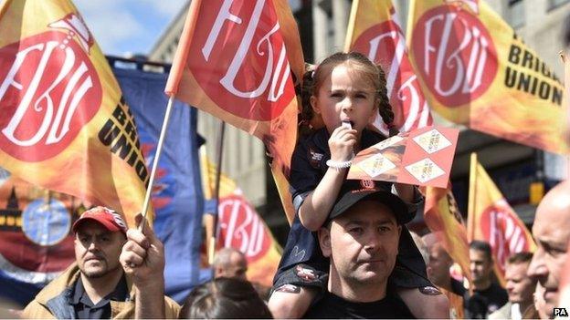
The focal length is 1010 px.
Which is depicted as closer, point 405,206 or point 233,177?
point 405,206

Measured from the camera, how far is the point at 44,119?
5570mm

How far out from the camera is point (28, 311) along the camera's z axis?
191 inches

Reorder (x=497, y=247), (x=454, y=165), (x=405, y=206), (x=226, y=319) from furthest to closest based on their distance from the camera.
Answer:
(x=454, y=165), (x=497, y=247), (x=405, y=206), (x=226, y=319)

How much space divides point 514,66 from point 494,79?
200mm

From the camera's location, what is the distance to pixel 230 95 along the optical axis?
4.55 meters

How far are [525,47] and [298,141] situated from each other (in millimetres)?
4580

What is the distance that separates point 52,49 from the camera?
584cm

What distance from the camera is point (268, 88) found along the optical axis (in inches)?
181

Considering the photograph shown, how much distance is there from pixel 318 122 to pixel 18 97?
7.28 ft

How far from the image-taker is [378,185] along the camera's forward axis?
3.56 meters

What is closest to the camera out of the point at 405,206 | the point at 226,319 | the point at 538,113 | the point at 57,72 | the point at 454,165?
the point at 226,319

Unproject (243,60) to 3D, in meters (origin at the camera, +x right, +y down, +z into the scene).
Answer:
(-0.19, -0.46, 4.68)

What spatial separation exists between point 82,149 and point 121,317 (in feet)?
5.76

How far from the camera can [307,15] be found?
31.1m

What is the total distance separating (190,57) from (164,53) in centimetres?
5174

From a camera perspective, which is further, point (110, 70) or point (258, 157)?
point (258, 157)

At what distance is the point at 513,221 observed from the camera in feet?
31.6

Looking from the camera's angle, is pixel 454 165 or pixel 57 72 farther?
pixel 454 165

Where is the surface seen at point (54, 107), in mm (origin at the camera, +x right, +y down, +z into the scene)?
(-1294, -297, 5645)

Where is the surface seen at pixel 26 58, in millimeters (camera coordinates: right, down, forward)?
(-1476, -580, 5758)

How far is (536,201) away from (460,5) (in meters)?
9.38

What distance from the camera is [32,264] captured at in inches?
297
